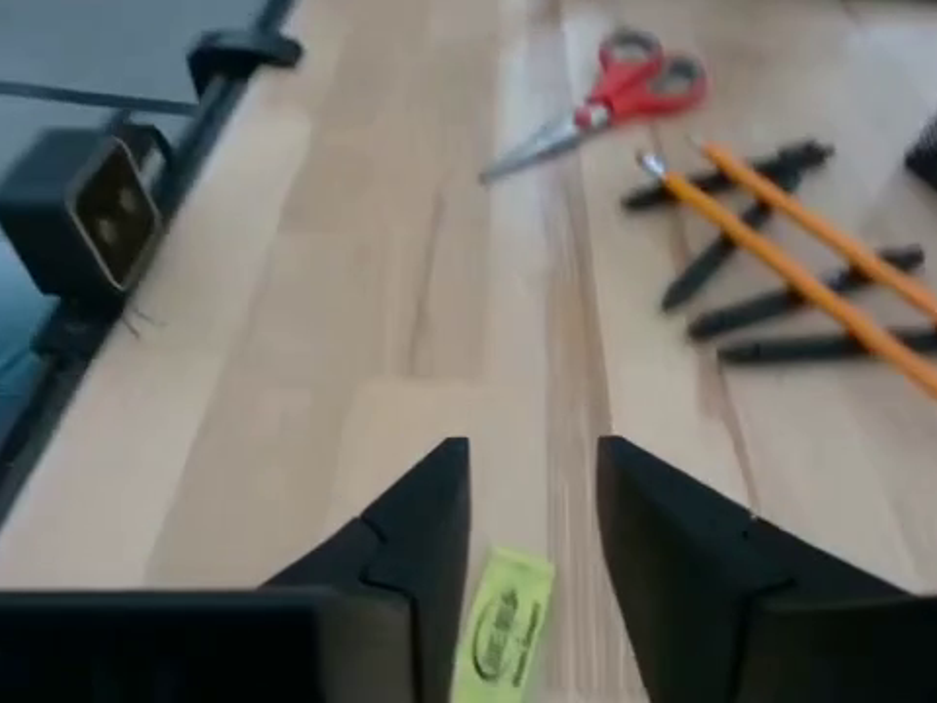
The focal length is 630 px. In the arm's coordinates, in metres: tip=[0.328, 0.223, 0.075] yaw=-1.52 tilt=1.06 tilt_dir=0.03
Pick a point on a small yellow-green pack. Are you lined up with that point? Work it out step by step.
Small yellow-green pack: at (498, 637)
Where the gripper would land, going straight down: (494, 625)
Offset right in the image ≈ 0.002 m
Offset up in the image ≈ -0.003 m
Image right, in the arm's axes = (cos(yaw), sin(yaw)) = (cos(-1.52), sin(-1.52)) = (0.051, -0.999)
Image up, in the arm's axes = (-sin(yaw), cos(yaw)) = (0.999, 0.051)
Move = offset right · image right + offset up · image up = 0.002 · (0.051, -0.999) + (-0.003) · (0.999, 0.051) = (-0.003, -0.002) m
Target = tip + move = (0.328, 0.223) + (-0.003, -0.002) = (0.325, 0.221) m
Distance to move = √((-0.003)² + (-0.002)²) = 0.004 m
Lined up (within 0.02 m)? 0.004 < 0.02, so yes
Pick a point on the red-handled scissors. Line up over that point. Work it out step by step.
Red-handled scissors: at (651, 86)
Where the gripper would land, going straight down: (494, 625)
Offset right in the image ≈ 0.100 m
Offset up in the image ≈ 0.306 m
Image right, in the arm's axes = (cos(yaw), sin(yaw)) = (cos(-1.52), sin(-1.52)) = (0.051, -0.999)
Image up, in the arm's axes = (-sin(yaw), cos(yaw)) = (0.999, 0.051)
Move = offset right · image right + offset up · image up = 0.100 · (0.051, -0.999) + 0.306 · (0.999, 0.051) = (0.311, -0.084) m
Target = tip + move = (0.328, 0.223) + (0.311, -0.084) = (0.639, 0.139) m
Distance to move = √(0.311² + (-0.084)²) = 0.322 m
Lined up to begin with (within 0.02 m)? 0.322 ≥ 0.02, so no
